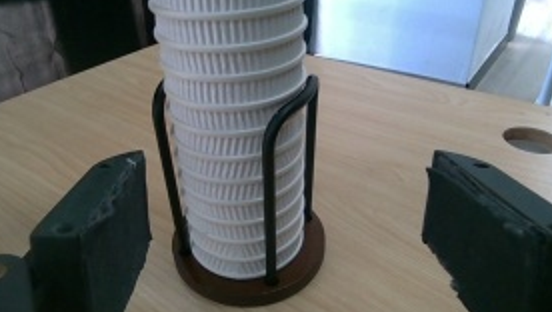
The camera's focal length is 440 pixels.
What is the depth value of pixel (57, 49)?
1306 mm
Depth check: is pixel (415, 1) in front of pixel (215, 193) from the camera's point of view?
nope
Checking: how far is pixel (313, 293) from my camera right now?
279 mm
